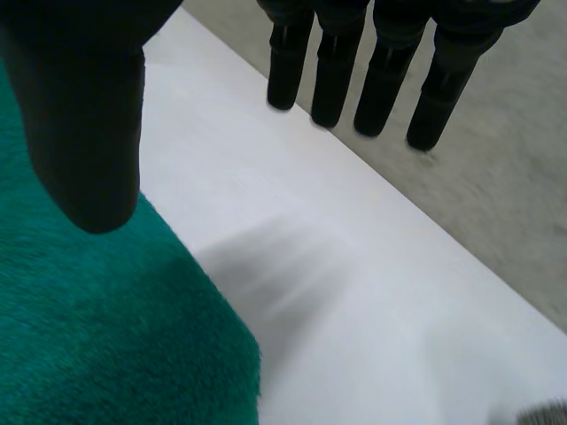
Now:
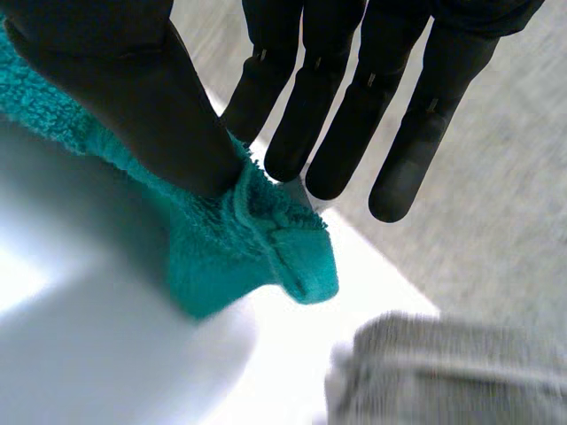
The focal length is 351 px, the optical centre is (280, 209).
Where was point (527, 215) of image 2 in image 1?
out of view
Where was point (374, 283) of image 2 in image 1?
[522, 338]
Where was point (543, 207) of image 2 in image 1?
out of view
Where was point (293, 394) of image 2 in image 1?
out of view
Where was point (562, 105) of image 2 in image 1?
out of view
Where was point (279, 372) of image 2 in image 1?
out of view
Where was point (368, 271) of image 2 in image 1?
[514, 322]
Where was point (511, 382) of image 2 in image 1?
out of view
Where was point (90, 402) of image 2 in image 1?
out of view
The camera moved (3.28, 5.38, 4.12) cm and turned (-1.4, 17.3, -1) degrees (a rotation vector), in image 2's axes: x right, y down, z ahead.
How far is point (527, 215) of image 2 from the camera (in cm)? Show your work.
In image 1: out of view, so can't triangulate
Estimated depth ≈ 50.3 cm
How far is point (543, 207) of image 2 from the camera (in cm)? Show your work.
In image 1: out of view, so can't triangulate
Estimated depth ≈ 49.5 cm
